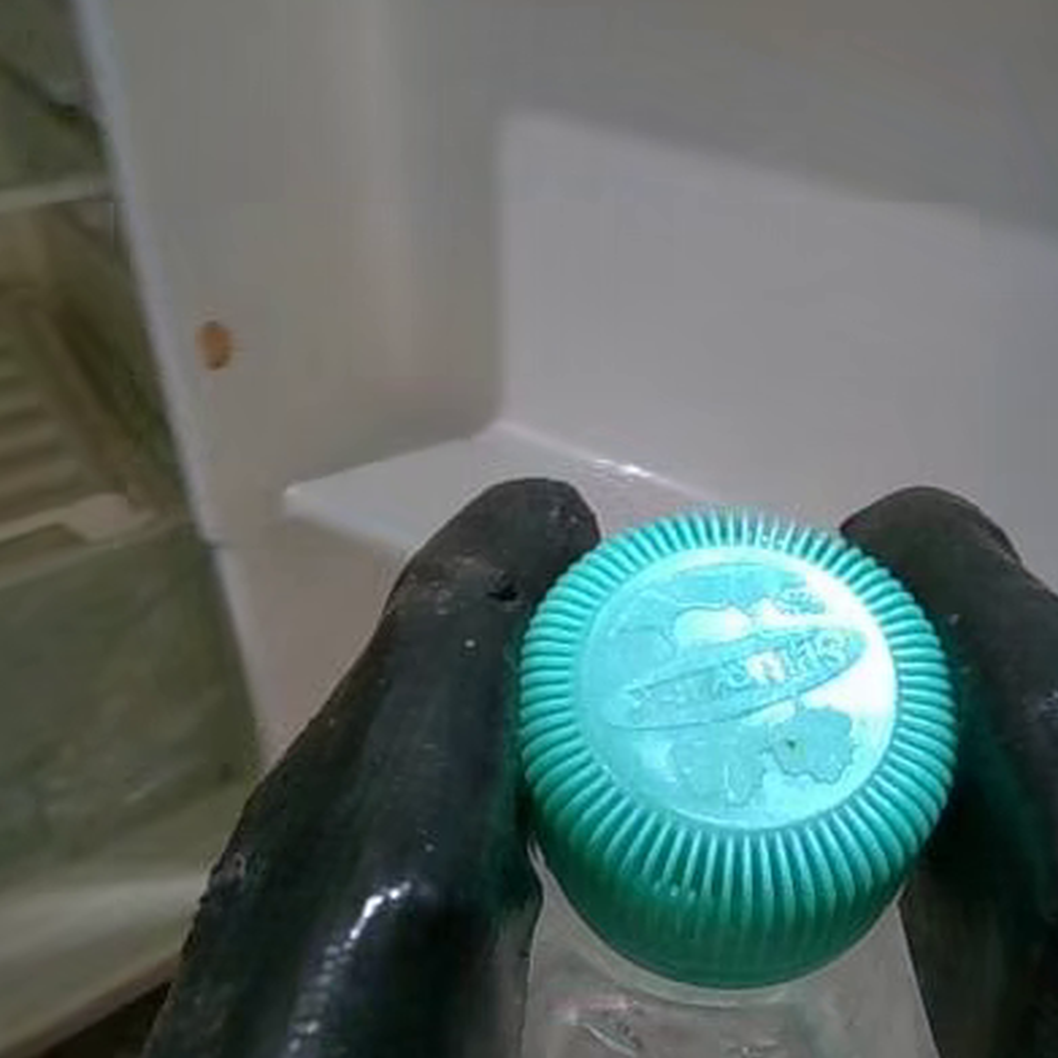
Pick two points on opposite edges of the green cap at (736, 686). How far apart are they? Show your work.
Actual size ≈ 3.2 cm
Endpoints: (736, 515), (736, 986)
Size in pixels = 986 - 515 = 471 px
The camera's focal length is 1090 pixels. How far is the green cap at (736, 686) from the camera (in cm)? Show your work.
Depth = focal length × actual size / size in pixels = 1090 × 3.2 / 471 = 7.4 cm
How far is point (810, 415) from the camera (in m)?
0.302
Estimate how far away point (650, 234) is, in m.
0.301
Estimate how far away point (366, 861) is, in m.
0.058
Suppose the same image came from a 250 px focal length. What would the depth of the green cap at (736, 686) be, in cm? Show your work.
Depth = focal length × actual size / size in pixels = 250 × 3.2 / 471 = 1.7 cm
